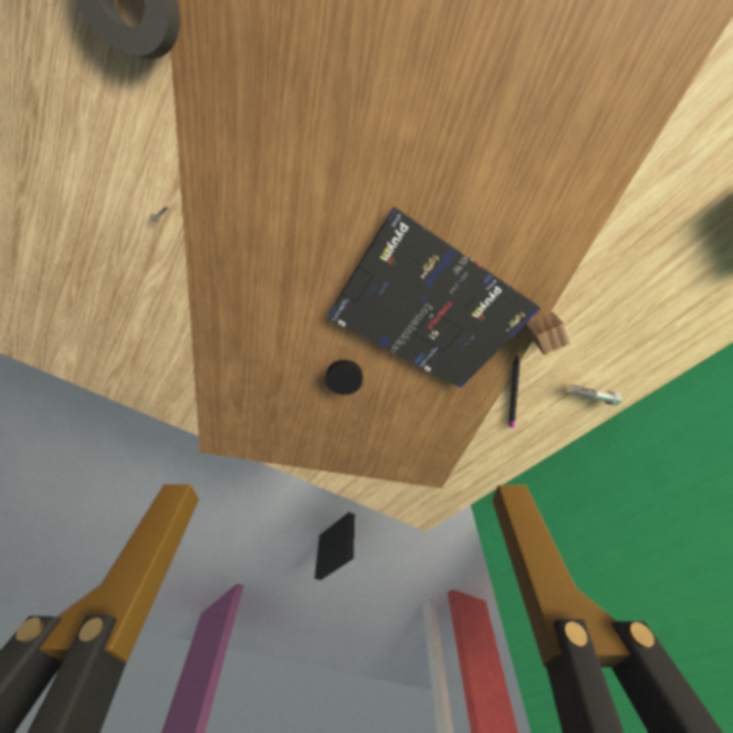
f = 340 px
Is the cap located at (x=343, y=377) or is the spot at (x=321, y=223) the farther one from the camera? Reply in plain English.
Of the cap located at (x=343, y=377) and the spot at (x=321, y=223), the one farther from the camera is the cap located at (x=343, y=377).
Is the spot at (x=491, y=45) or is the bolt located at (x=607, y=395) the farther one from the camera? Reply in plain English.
Of the spot at (x=491, y=45) and the bolt located at (x=607, y=395), the one farther from the camera is the bolt located at (x=607, y=395).
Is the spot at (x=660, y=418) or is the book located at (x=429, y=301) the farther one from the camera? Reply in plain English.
Of the spot at (x=660, y=418) and the book located at (x=429, y=301), the one farther from the camera is the spot at (x=660, y=418).
